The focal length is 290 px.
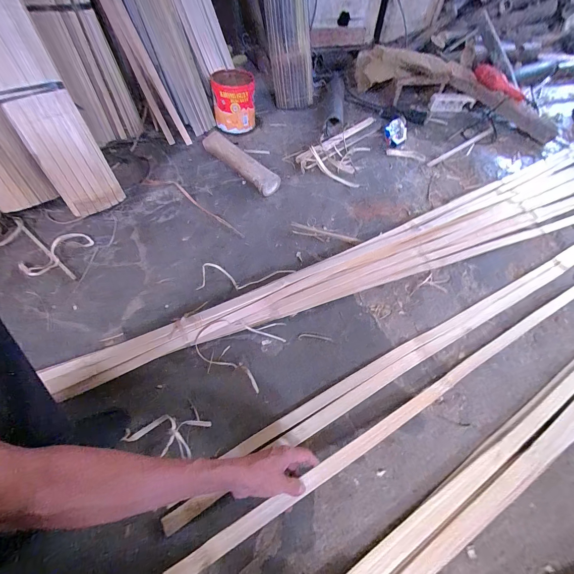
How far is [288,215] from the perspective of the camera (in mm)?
845

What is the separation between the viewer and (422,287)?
74.1cm

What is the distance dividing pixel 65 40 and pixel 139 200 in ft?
1.963

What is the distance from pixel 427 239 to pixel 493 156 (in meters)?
0.604

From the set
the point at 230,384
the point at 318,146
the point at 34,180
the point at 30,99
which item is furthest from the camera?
the point at 318,146

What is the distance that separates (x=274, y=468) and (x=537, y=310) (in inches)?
28.63

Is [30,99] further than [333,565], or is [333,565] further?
[30,99]

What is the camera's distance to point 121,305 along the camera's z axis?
0.648 metres

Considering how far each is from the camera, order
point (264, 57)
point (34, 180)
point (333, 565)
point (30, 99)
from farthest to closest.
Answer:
point (264, 57)
point (34, 180)
point (30, 99)
point (333, 565)

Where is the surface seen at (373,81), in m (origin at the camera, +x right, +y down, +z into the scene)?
(0.371, -0.880, 1.239)

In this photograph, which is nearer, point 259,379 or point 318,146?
point 259,379

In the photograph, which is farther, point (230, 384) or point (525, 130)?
point (525, 130)

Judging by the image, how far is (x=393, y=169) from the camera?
1013mm

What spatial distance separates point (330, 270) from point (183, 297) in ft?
1.168

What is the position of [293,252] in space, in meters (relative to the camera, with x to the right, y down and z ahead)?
(0.017, -0.092, 0.778)

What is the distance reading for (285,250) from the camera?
0.780m

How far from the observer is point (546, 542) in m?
0.462

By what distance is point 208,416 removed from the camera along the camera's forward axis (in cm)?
54.1

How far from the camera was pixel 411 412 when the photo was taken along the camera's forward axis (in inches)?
21.38

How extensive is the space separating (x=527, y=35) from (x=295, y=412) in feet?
8.932

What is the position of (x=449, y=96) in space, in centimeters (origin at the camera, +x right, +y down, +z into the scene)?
(70.6, -82.9, 125.4)

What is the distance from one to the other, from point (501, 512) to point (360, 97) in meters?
1.387

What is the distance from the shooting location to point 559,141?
1157 mm
